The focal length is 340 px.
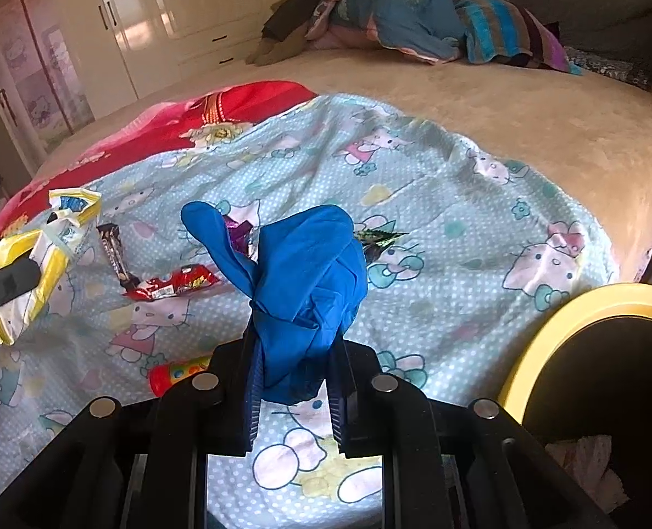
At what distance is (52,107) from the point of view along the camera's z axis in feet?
7.593

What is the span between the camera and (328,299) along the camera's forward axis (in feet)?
0.341

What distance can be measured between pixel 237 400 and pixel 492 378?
0.194 metres

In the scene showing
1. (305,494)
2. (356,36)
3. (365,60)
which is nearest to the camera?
(305,494)

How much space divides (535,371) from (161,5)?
9.665 ft

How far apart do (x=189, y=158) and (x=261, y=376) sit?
0.531 metres

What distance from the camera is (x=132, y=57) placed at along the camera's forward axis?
6.343 ft

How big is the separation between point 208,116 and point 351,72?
20.11 inches

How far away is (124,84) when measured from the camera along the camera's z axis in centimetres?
202.7

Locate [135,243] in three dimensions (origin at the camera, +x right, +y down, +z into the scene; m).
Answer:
(-0.230, -0.021, 0.362)

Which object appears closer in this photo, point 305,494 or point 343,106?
point 305,494

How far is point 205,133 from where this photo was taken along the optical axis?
0.595m

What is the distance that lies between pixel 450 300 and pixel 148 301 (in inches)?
11.05

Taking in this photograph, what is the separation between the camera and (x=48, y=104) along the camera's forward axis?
2.268 meters

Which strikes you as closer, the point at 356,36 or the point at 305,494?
the point at 305,494

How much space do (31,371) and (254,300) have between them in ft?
1.059

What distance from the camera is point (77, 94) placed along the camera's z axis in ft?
7.856

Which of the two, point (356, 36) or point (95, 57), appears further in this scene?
point (95, 57)

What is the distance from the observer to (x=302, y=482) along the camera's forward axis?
0.188 m

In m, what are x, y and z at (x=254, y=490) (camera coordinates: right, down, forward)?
(-0.042, 0.151, 0.182)

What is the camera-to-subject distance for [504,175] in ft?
1.176

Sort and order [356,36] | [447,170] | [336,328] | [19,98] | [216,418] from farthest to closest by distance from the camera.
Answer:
[19,98], [356,36], [447,170], [336,328], [216,418]

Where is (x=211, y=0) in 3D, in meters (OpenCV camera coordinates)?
(-0.871, -2.087, 1.954)
